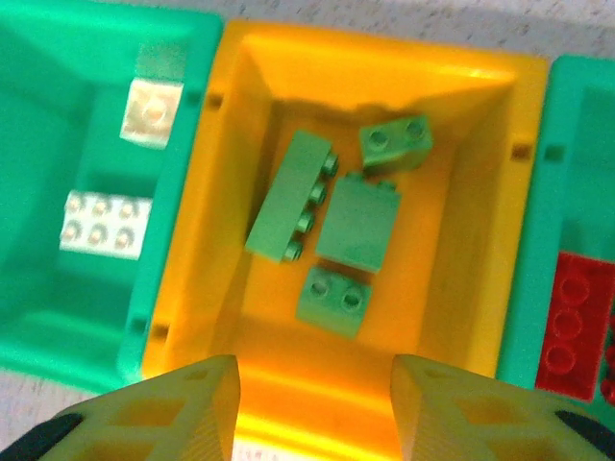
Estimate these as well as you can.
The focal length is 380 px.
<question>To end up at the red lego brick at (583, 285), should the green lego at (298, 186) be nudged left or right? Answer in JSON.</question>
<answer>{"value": "right"}</answer>
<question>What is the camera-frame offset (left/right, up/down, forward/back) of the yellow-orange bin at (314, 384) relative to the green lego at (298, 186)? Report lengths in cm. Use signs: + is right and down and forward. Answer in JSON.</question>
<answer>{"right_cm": 0.8, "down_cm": 10.2, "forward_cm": 1.9}</answer>
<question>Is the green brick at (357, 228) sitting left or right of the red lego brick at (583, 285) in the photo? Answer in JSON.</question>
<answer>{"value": "left"}</answer>
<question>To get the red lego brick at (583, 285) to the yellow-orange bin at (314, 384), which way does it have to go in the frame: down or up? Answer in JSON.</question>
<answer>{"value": "down"}</answer>
